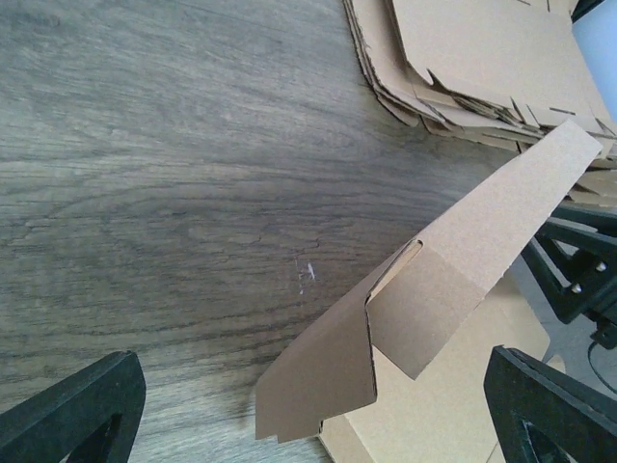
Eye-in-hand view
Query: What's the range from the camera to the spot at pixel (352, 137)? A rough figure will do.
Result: 33 cm
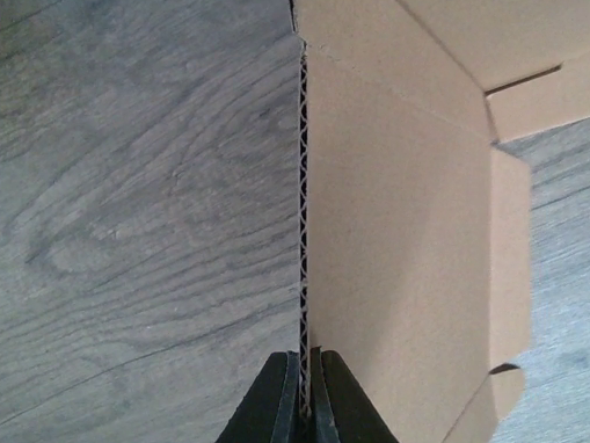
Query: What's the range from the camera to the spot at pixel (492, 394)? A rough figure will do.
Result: 25 cm
